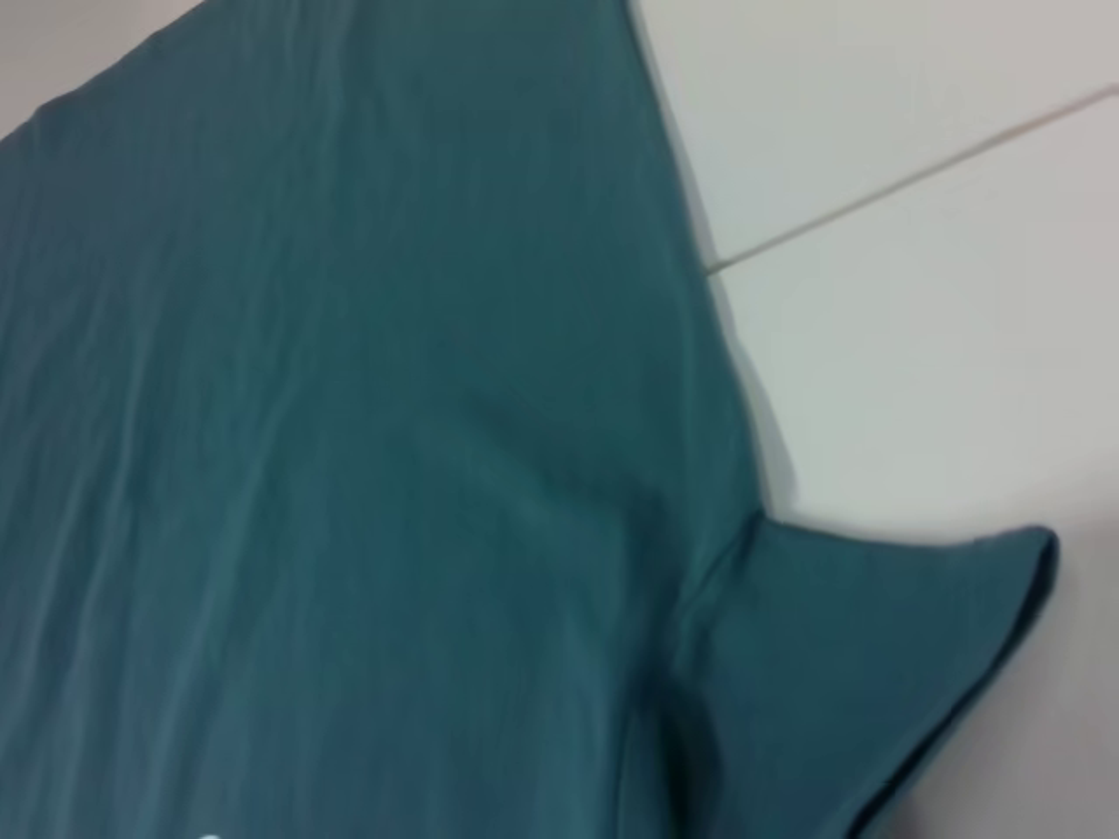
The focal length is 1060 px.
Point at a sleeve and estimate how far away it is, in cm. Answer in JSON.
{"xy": [833, 656], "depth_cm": 24.6}
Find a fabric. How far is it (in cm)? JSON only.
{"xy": [390, 542], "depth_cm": 33.1}
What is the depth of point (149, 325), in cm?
46.0
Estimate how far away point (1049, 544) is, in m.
0.234
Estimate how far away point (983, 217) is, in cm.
28.1
